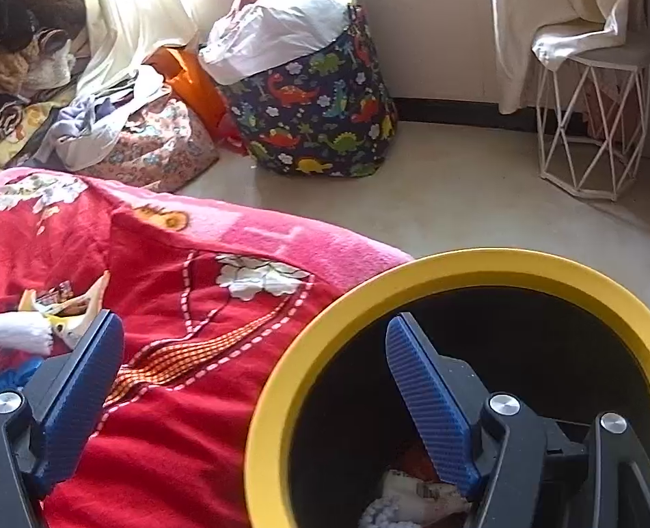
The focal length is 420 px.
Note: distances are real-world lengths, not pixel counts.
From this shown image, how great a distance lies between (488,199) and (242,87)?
782 mm

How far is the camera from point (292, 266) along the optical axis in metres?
0.346

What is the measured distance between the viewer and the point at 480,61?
3.974 feet

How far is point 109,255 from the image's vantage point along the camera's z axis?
0.377m

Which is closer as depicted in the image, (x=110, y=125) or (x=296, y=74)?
(x=296, y=74)

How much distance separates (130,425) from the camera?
250mm

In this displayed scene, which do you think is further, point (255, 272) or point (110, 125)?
point (110, 125)

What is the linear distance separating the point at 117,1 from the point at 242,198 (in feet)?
3.334

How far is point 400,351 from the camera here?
0.378 feet

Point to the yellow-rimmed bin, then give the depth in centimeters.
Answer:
(471, 264), 29.3 centimeters

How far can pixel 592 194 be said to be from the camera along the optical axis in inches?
39.74

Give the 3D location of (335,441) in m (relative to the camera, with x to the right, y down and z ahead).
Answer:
(0.011, 0.126, 0.280)

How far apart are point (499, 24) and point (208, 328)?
1.097 metres

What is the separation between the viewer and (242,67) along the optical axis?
103.9 cm

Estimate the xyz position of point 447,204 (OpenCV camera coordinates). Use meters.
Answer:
(0.352, -0.160, 1.155)

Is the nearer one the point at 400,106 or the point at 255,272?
the point at 255,272

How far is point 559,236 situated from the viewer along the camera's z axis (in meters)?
0.970

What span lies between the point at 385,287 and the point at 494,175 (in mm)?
1055
